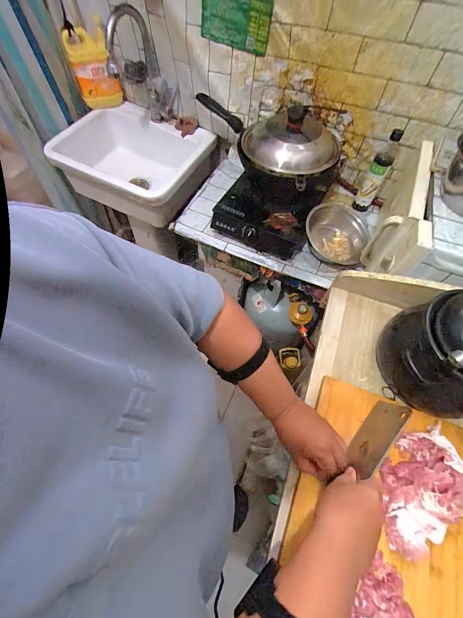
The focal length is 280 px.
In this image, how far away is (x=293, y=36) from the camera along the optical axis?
73.9 centimetres

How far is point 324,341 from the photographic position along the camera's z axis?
0.589m

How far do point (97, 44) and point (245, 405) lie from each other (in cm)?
125.4

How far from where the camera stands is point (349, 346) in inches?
23.05

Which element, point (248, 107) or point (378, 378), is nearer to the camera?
point (378, 378)

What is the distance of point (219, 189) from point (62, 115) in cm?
61.5

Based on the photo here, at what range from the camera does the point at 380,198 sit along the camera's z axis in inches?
39.65

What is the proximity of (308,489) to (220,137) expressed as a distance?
1113 millimetres

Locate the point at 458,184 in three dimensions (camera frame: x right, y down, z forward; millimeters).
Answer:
(501, -274, 621)

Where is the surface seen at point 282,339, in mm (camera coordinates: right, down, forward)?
(201, 121, 1122)

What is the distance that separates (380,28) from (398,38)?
0.173 ft

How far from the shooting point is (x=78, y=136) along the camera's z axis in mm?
1179

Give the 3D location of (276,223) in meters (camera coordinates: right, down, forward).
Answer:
(0.137, -0.260, 0.862)

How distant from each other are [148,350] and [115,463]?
0.094 m

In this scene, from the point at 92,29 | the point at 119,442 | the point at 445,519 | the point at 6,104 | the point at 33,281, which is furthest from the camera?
the point at 92,29

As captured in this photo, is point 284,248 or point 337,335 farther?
point 284,248

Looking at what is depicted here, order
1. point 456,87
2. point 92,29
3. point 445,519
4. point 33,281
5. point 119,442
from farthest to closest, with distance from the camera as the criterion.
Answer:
point 92,29, point 456,87, point 445,519, point 119,442, point 33,281

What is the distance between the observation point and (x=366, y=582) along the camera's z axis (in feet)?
1.272

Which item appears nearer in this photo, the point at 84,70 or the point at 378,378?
the point at 378,378

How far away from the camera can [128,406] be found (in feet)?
0.755

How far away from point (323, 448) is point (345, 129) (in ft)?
3.043

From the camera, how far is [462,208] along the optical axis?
0.640 metres

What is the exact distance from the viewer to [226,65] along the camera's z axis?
0.862 metres
